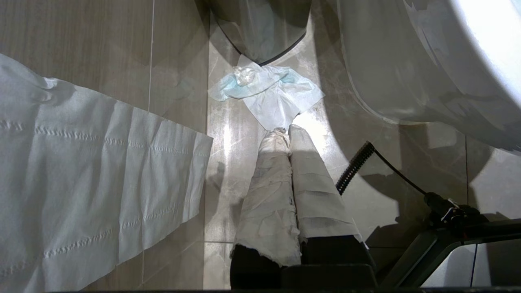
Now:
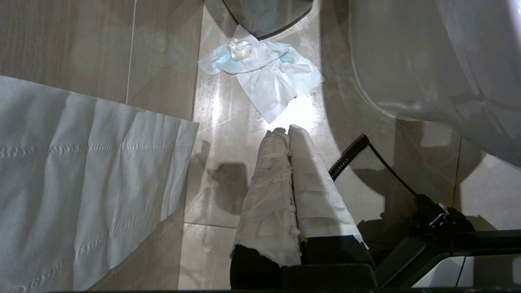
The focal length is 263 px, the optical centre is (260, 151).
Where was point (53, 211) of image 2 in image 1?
[106, 187]
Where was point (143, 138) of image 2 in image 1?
[166, 143]
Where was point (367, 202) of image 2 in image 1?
[380, 208]
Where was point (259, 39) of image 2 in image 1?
[260, 65]
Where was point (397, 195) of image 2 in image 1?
[409, 198]
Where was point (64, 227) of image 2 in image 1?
[113, 202]
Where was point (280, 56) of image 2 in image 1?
[281, 78]
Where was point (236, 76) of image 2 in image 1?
[243, 100]
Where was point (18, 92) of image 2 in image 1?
[89, 97]
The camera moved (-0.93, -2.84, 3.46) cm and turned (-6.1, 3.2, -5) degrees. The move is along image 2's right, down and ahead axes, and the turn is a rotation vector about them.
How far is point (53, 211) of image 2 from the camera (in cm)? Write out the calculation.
Match in image 1: (106, 187)
Lens distortion: small
Corrected for the turn = (106, 187) rotated by (6.1, -3.2, 5) degrees = (85, 145)
Parallax in y = 145 - 211 = -66 px
Pixels from centre = 145 - 151 = -6 px
Depth = (focal length × move down - pixels from centre × move ahead) / parallax = (263 × (-2.84) - (-6) × 3.46) / (-66) = (-746.92 - (-20.76)) / (-66) = -726.16 / (-66) = 11.0 cm
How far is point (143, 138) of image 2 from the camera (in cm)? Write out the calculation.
Match in image 1: (166, 143)
Lens distortion: small
Corrected for the turn = (166, 143) rotated by (6.1, -3.2, 5) degrees = (150, 105)
Parallax in y = 105 - 138 = -33 px
Pixels from centre = 105 - 151 = -46 px
Depth = (focal length × move down - pixels from centre × move ahead) / parallax = (263 × (-2.84) - (-46) × 3.46) / (-33) = (-746.92 - (-159.16)) / (-33) = -587.76 / (-33) = 17.8 cm
